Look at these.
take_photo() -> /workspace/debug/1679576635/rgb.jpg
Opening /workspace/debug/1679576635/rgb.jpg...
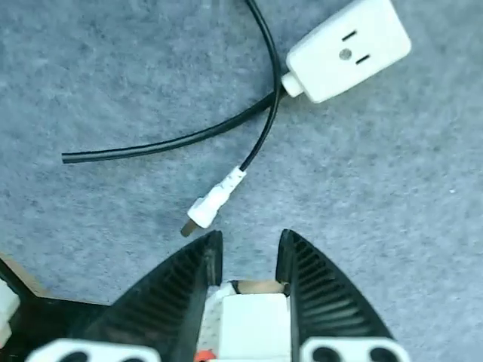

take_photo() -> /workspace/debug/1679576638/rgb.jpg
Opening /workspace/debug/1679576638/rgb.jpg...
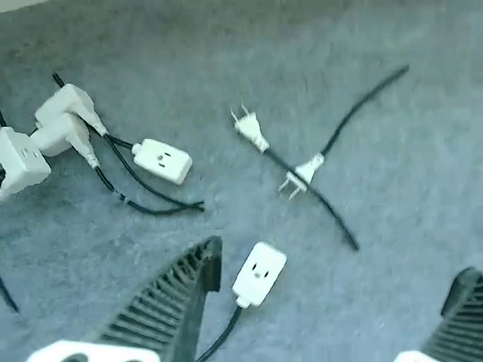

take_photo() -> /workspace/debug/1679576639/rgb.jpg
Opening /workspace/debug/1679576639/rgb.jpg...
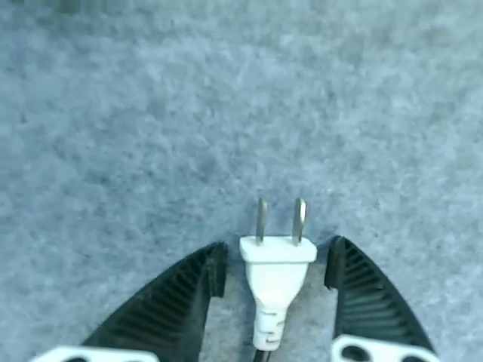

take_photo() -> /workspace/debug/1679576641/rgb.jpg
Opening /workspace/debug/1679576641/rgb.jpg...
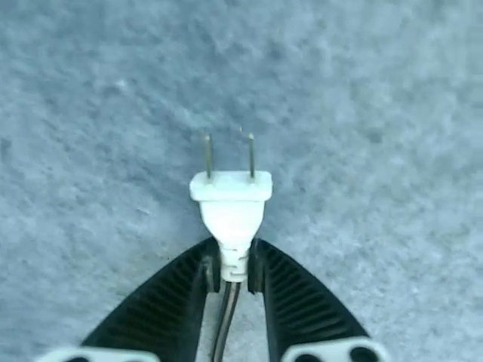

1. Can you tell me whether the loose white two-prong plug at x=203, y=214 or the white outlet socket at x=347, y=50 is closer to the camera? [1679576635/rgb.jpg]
The white outlet socket.
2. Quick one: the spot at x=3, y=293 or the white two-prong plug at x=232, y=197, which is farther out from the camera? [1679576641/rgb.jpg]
The spot at x=3, y=293.
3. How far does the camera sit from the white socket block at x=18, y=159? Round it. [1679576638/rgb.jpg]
11 in.
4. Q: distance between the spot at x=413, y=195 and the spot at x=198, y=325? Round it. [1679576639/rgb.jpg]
4 in.
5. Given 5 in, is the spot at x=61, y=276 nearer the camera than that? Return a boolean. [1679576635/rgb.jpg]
False
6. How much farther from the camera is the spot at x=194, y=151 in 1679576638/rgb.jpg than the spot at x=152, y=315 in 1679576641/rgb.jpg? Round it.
10 in.
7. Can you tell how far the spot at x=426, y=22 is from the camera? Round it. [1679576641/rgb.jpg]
3 in.
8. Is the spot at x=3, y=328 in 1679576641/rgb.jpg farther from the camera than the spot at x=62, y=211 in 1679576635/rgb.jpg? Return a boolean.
False
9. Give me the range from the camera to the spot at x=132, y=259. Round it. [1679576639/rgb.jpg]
5 in.
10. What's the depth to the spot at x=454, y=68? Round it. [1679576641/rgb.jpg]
4 in.
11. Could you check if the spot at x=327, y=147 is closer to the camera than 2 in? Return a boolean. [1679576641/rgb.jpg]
False
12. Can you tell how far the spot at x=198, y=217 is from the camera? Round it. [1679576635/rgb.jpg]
7 in.
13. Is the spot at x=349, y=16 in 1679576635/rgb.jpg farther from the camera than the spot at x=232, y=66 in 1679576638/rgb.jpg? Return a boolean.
False
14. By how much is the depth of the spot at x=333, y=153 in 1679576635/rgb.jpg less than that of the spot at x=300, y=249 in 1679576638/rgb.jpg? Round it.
4 in.
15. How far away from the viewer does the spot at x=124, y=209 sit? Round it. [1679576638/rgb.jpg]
13 in.
